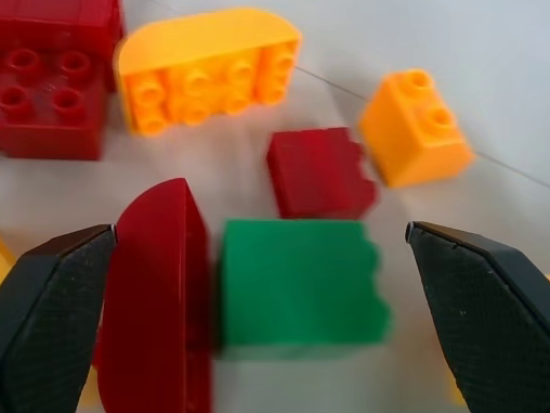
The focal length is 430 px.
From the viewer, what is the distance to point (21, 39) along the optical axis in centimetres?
11.8

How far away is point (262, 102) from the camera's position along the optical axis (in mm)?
150

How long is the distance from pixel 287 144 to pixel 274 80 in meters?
0.026

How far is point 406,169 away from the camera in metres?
0.138

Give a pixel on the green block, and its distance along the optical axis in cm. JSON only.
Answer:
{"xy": [303, 285], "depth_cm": 10.1}

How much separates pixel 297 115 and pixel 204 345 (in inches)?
3.43

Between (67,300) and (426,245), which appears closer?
(67,300)

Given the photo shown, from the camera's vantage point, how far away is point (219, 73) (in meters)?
0.129

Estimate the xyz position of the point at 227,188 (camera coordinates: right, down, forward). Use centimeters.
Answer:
(-1.5, -0.6, 13.6)

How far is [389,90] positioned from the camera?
0.138m

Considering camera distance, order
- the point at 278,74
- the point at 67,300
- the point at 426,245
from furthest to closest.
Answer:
the point at 278,74 > the point at 426,245 > the point at 67,300

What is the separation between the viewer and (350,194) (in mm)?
127

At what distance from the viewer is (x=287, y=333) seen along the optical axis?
0.313ft

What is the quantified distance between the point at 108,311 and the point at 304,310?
43mm

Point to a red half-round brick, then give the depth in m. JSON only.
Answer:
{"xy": [158, 318], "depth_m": 0.090}

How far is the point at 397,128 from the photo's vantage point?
0.450 ft

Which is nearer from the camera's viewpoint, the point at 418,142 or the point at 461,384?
the point at 461,384

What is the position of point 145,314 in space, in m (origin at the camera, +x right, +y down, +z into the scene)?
(-0.028, 0.023, 0.090)
